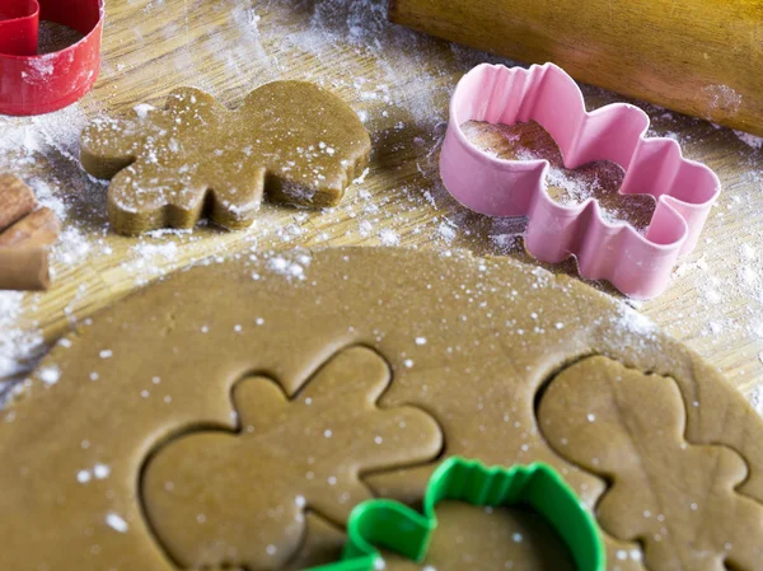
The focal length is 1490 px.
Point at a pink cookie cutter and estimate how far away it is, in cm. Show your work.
Position in the image: (577, 150)
Opposite edges: (453, 99), (692, 247)
Apparent size = √((692 − 453)² + (247 − 99)²) = 281 px
Real size ≈ 7.5 cm
Depth = focal length × real size ÷ apparent size = 1490 × 7.5 ÷ 281 = 39.8 cm
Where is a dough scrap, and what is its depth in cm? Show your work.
Position in the image: (226, 155)
Opposite edges: (92, 173), (369, 137)
Apparent size = √((369 − 92)² + (173 − 137)²) = 279 px
Real size ≈ 7.3 cm
Depth = focal length × real size ÷ apparent size = 1490 × 7.3 ÷ 279 = 39.0 cm
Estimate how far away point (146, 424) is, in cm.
33.4
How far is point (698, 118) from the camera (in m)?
0.431
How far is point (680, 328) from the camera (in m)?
0.386
